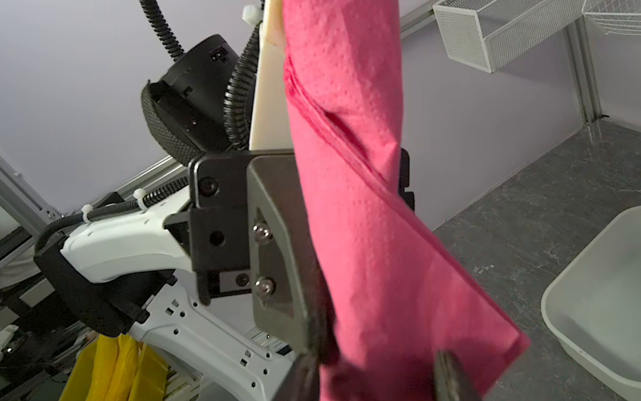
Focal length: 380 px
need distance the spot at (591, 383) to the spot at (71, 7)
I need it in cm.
That's roughly 86.5 cm.
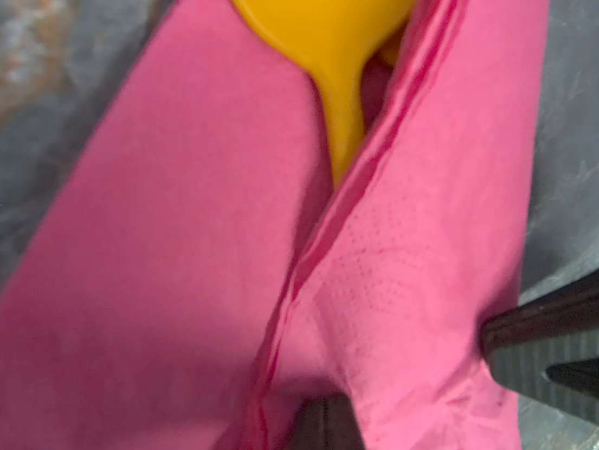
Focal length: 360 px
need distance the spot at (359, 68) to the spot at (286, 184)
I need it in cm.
That's roughly 2.5 cm.
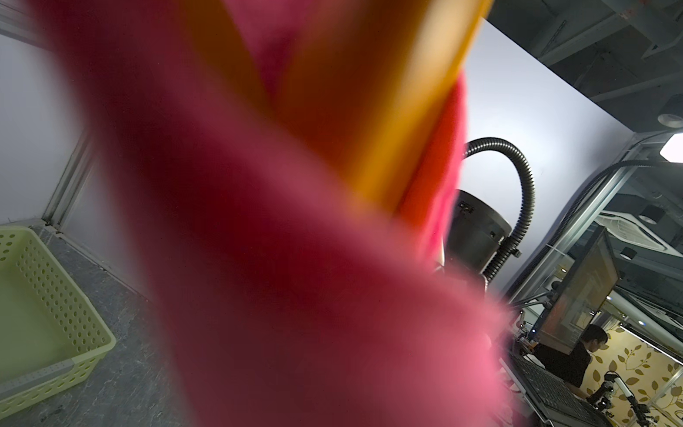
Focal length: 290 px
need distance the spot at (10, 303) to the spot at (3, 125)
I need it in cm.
That's roughly 29.6 cm.
